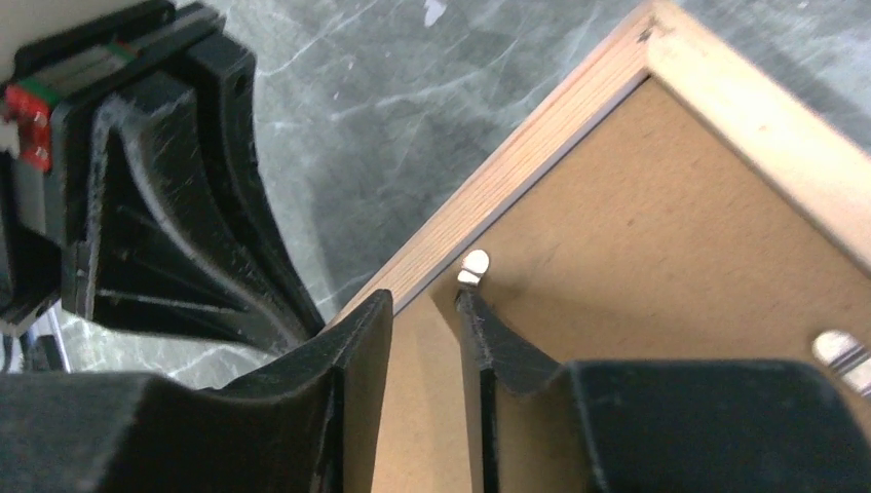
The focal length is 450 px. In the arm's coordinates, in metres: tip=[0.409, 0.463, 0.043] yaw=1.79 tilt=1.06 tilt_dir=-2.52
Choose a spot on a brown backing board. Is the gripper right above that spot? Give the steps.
Brown backing board: at (660, 262)
Going straight down, the gripper lands at: (450, 298)
Offset right in the image ≈ 0.068 m
Offset up in the image ≈ 0.012 m
Image right, in the arm's axes = (cos(yaw), sin(yaw)) = (cos(1.79), sin(1.79)) = (-0.217, 0.976)
Image up, in the arm's axes = (-sin(yaw), cos(yaw)) = (-0.976, -0.217)
Move = offset right × image right + offset up × image up = 0.068 × (-0.217, 0.976) + 0.012 × (-0.976, -0.217) = (-0.026, 0.064) m
Target = tip + move = (0.409, 0.463) + (-0.026, 0.064) = (0.383, 0.527) m
Length of the move = √((-0.026)² + 0.064²) = 0.069 m
Lined up (within 0.02 m)? 0.069 ≥ 0.02, so no
